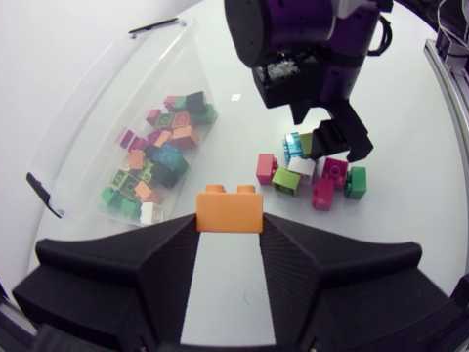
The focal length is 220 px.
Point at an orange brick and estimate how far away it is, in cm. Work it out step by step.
Position in the image: (230, 211)
Edges: (196, 208), (262, 208)
Apparent span = 262 − 196 = 66 px
True span ≈ 3.0 cm
Distance = focal length × true span / apparent span = 220 × 3.0 / 66 = 10.0 cm
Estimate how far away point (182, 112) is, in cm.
29.4
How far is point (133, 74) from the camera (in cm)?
36.9
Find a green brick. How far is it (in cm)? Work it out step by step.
Position in the image: (286, 180)
Edges: (274, 177), (298, 185)
Apparent span = √((298 − 274)² + (185 − 177)²) = 25 px
True span ≈ 3.1 cm
Distance = focal length × true span / apparent span = 220 × 3.1 / 25 = 27.3 cm
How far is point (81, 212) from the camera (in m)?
0.156
